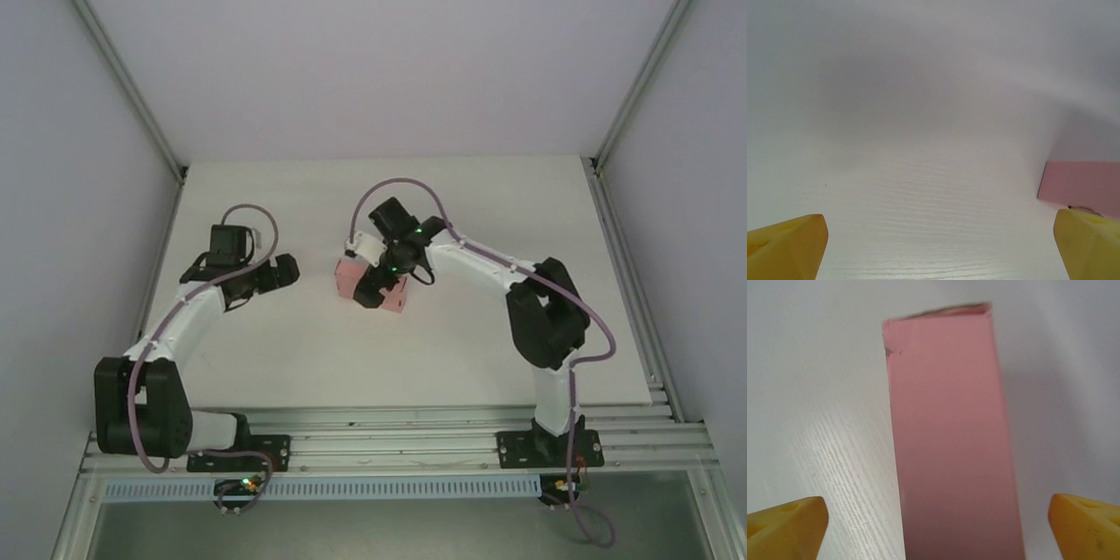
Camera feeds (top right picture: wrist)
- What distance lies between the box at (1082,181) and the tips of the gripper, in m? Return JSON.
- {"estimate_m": 0.161}
